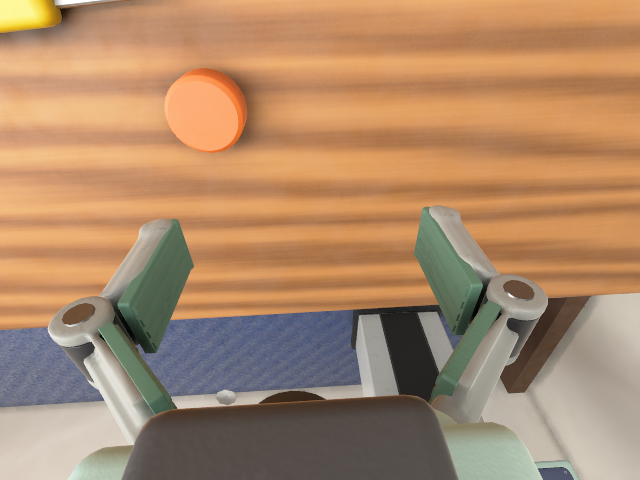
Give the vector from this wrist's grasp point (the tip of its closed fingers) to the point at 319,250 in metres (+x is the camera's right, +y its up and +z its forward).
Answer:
(0.006, -0.014, 0.279)

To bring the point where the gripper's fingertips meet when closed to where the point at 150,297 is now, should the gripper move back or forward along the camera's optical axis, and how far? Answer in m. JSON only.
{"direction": "back", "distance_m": 0.031}

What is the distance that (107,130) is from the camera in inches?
12.31

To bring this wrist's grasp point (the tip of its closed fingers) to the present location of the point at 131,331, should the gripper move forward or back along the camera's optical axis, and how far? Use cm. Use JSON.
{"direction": "back", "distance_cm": 3.0}

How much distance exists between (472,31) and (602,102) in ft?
0.515

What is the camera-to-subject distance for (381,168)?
35.1cm

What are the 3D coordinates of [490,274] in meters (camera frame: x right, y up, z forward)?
(0.051, -0.010, 0.099)

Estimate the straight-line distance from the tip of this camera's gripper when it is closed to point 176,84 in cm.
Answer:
21.0

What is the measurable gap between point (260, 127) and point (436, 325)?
3.086 feet

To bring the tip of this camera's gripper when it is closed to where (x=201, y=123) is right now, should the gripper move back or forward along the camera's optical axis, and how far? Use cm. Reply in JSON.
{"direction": "forward", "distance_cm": 14.8}

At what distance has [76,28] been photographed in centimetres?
26.3

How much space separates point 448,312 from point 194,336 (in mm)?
1604

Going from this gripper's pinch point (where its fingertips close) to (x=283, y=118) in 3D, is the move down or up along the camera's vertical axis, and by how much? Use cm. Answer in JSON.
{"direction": "up", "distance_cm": 11.4}

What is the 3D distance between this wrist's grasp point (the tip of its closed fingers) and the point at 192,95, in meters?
0.202

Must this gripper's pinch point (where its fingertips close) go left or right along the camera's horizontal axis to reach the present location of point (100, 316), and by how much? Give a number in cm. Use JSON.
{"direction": "left", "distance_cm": 5.2}

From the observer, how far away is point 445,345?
1003mm

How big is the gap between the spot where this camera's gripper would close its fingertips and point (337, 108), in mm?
215

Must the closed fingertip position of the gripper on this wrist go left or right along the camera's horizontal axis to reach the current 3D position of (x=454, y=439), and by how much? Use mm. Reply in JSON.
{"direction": "right", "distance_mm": 28}

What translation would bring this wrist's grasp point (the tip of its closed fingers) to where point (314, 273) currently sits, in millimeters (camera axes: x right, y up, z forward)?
(0, -46, 302)

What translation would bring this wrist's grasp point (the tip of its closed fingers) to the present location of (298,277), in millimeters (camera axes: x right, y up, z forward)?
(-22, -51, 305)
